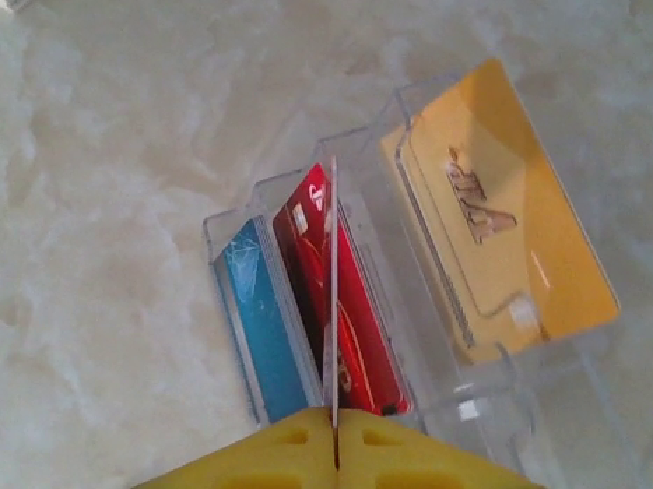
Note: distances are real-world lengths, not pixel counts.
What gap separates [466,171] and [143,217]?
0.157 meters

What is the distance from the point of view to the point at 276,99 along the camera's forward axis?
285 millimetres

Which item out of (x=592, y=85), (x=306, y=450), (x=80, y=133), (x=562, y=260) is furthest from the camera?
(x=592, y=85)

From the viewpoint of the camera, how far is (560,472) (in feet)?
0.784

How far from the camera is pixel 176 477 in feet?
0.227

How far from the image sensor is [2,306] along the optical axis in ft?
0.800

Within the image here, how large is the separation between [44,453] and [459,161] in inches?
7.95

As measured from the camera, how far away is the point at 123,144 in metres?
0.271

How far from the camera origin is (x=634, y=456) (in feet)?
0.797

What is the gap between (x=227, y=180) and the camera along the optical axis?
269 mm

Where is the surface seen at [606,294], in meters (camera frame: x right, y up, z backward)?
(0.076, -0.013, -0.148)

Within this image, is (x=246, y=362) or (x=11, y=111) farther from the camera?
(x=11, y=111)

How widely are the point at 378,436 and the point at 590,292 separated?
0.315 feet

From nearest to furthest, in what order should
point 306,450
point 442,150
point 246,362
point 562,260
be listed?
1. point 306,450
2. point 562,260
3. point 442,150
4. point 246,362

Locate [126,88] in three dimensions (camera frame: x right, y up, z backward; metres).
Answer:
(-0.103, 0.080, -0.280)

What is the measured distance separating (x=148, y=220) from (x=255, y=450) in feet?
0.665

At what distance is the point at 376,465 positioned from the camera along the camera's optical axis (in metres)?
0.072

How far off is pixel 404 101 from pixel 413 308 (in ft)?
0.337

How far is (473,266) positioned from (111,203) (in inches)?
6.87

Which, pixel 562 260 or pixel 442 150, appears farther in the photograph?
pixel 442 150

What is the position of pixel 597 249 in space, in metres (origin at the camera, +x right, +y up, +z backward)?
(0.135, -0.002, -0.272)

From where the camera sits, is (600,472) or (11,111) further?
(11,111)

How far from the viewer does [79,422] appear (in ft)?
0.761
